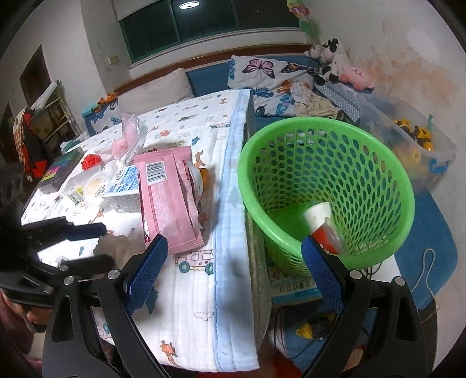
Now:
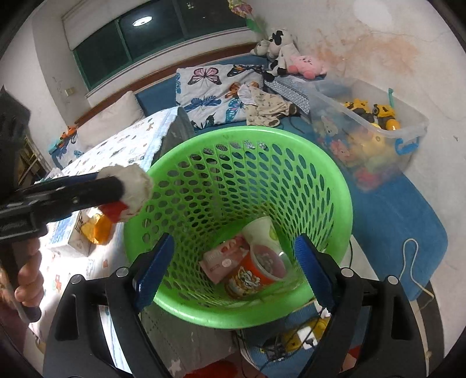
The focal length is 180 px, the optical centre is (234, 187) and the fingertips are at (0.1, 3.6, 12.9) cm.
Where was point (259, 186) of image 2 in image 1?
[330, 173]
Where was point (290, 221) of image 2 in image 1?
[349, 209]
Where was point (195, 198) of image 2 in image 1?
[278, 172]
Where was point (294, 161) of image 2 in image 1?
[368, 156]
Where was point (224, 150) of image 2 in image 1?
[312, 135]
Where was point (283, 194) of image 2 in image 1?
[349, 183]
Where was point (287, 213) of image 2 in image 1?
[347, 201]
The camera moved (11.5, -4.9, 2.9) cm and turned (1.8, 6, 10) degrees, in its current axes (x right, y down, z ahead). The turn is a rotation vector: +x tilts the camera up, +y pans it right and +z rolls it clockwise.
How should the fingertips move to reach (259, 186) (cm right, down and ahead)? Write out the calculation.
Match in image 1: (330, 173)
Lens distortion: too large to triangulate
Depth by eye: about 34.2 cm
Right of the camera = (x - centre x) * depth / focal length = (259 - 234) * 34.2 / 180 = 4.8 cm
Down from the camera = (y - centre y) * depth / focal length = (186 - 187) * 34.2 / 180 = -0.2 cm
Offset = (right, down, depth) - fingertips = (4.8, -0.2, 34.2) - (0.1, 3.6, 12.9) = (4.7, -3.8, 21.3) cm
Between the fingers? no
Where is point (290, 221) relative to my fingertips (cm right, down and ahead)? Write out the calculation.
Match in image 1: (349, 209)
Lens distortion: too large to triangulate
Depth by eye: about 33.7 cm
Right of the camera: about 11.0 cm
Down from the camera: about 6.6 cm
Offset = (right, down, depth) - fingertips = (11.0, 6.6, 33.7) - (0.1, 3.6, 12.9) = (10.9, 3.0, 20.8) cm
Between the fingers? no
